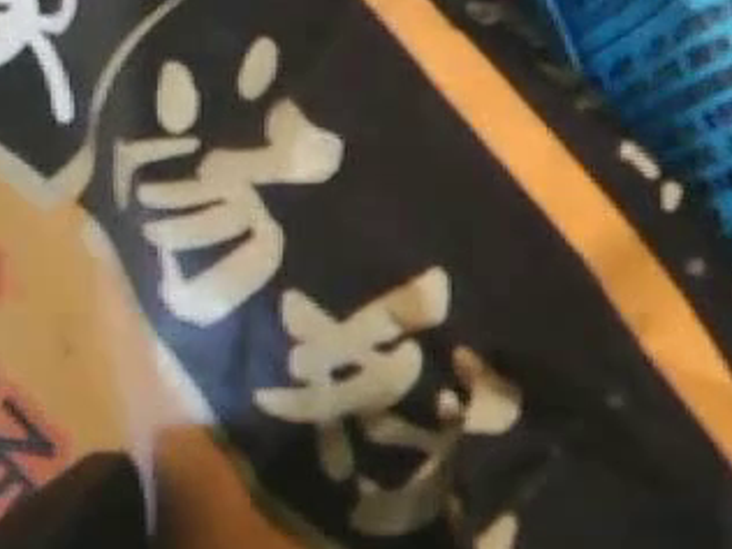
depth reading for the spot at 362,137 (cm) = 10
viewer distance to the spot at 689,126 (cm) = 10
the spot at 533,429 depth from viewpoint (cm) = 9
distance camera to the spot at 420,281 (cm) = 9
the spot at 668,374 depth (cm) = 8
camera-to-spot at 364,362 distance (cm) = 10
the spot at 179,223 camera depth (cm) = 11
